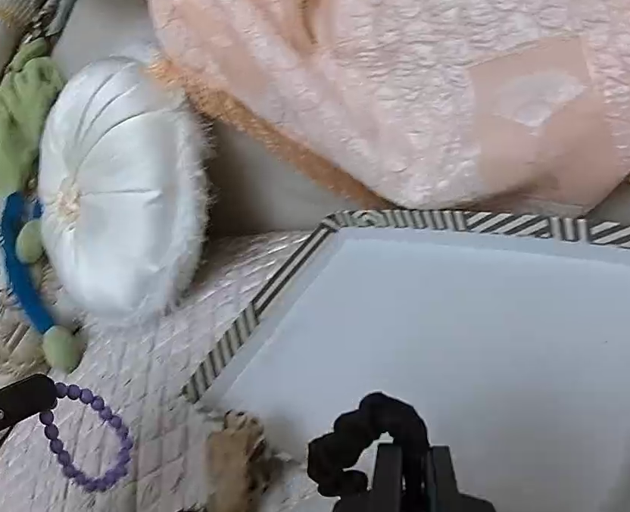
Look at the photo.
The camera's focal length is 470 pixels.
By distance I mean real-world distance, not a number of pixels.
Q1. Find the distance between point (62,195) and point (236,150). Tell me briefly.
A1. The distance separating point (62,195) and point (236,150) is roughly 26.5cm.

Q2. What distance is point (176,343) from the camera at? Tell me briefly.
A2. Along the camera's viewing axis, point (176,343) is 50.1cm out.

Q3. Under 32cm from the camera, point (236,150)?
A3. No

